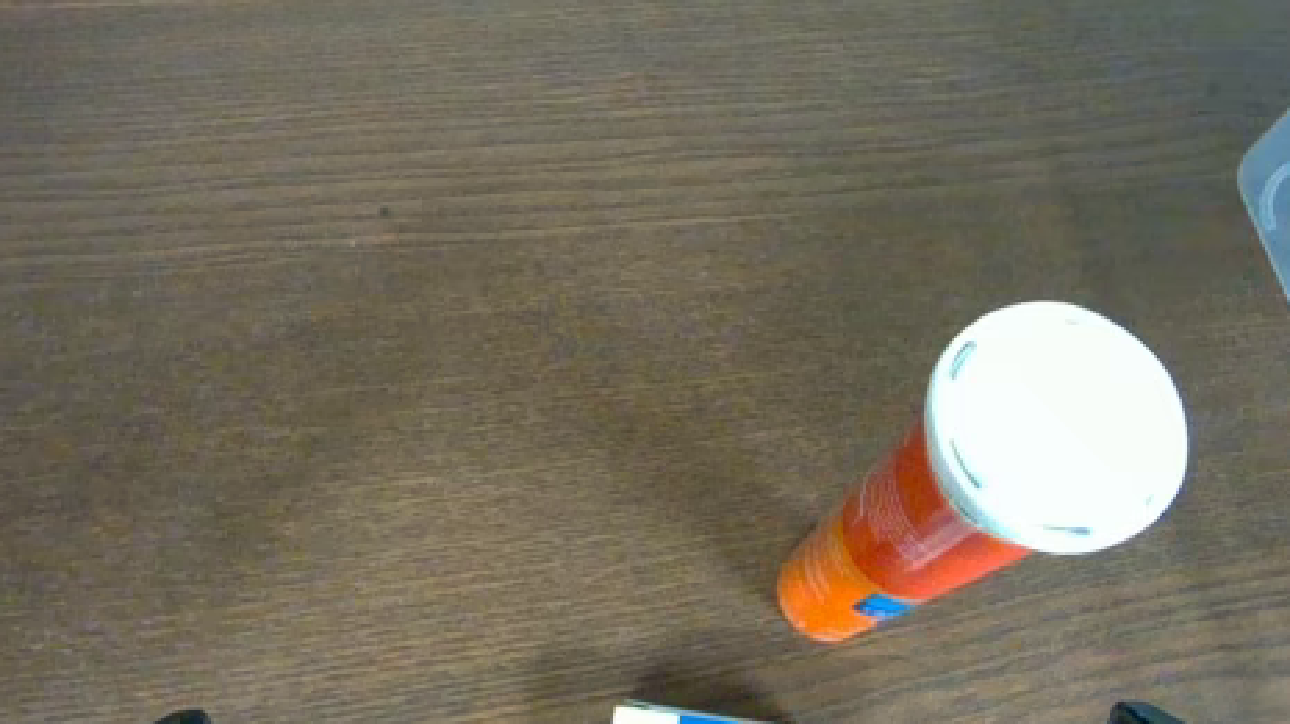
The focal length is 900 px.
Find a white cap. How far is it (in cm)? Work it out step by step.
Pixel: (1058, 436)
Endpoints: (927, 428), (1185, 428)
Span in the image = 1185 - 927 = 258 px
True span ~ 3.4 cm
Depth = focal length * true span / span in the image = 900 * 3.4 / 258 = 11.9 cm
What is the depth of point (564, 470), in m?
0.253
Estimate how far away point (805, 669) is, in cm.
23.9
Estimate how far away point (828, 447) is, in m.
0.260
